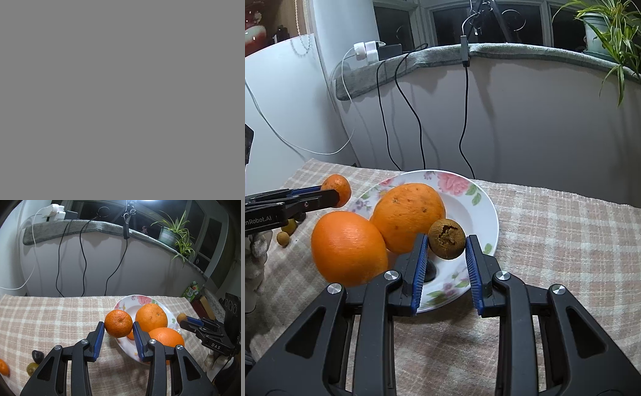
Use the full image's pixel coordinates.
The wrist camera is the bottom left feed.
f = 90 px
The distance from the camera to the flowered plate located at x=128, y=304 is 21.9 cm.
The checked cloth located at x=45, y=320 appears at a camera distance of 14.6 cm.
Straight-line distance, the checked cloth located at x=45, y=320 to the mandarin located at x=118, y=323: 15.9 cm.
The distance from the flowered plate located at x=128, y=304 to the potted plant located at x=168, y=236 is 48.8 cm.
The distance between the lens and the mandarin located at x=118, y=323 is 10.9 cm.
